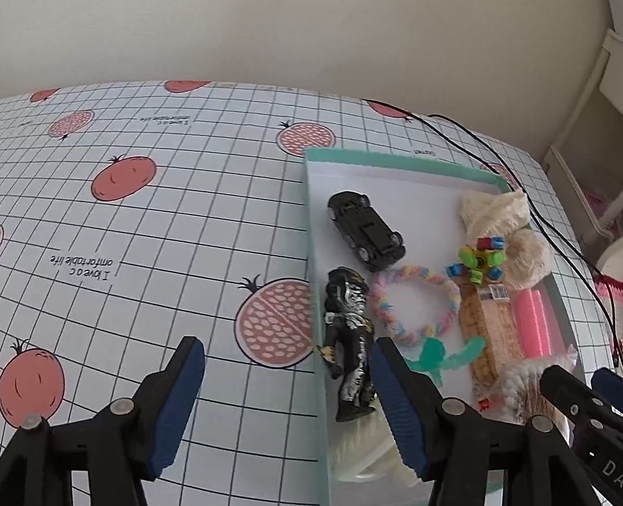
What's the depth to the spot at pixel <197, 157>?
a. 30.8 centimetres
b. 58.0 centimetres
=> a
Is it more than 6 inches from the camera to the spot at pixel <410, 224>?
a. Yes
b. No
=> a
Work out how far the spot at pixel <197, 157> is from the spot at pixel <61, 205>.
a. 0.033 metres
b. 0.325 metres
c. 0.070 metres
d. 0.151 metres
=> d
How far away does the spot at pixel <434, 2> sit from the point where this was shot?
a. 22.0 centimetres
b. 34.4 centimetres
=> b
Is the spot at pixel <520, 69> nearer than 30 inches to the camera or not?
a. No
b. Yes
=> b
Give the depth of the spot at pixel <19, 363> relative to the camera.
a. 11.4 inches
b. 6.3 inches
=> b
